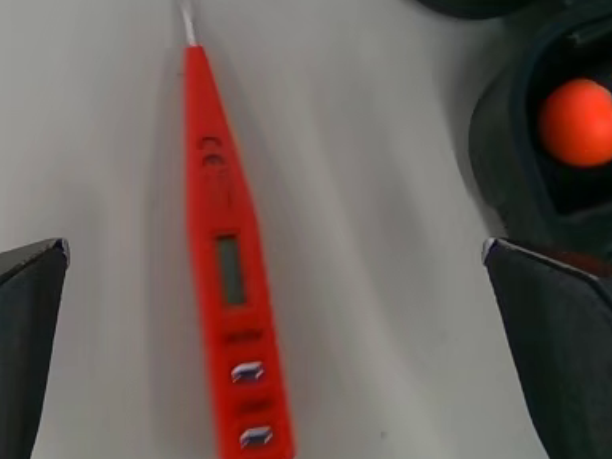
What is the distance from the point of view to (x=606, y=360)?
7.7 centimetres

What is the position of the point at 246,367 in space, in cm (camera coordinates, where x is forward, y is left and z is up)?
(14.0, 1.3, -3.1)

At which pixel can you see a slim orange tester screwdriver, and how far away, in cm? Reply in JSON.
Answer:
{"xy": [225, 271], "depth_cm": 14.5}

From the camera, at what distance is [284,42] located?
16.7 centimetres

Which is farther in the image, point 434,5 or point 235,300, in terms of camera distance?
point 434,5

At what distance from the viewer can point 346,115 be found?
0.167 meters

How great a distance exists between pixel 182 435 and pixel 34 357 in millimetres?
70

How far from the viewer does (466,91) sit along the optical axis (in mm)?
174

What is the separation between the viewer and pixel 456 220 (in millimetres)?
168

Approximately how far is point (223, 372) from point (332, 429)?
0.033 metres

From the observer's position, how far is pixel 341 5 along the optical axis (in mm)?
171

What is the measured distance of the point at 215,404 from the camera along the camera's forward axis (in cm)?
13.9

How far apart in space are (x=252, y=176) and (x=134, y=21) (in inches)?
2.03

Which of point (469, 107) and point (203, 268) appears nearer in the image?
point (203, 268)

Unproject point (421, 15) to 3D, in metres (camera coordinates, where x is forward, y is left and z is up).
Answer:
(0.175, -0.031, 0.058)

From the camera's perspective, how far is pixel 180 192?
6.10 inches
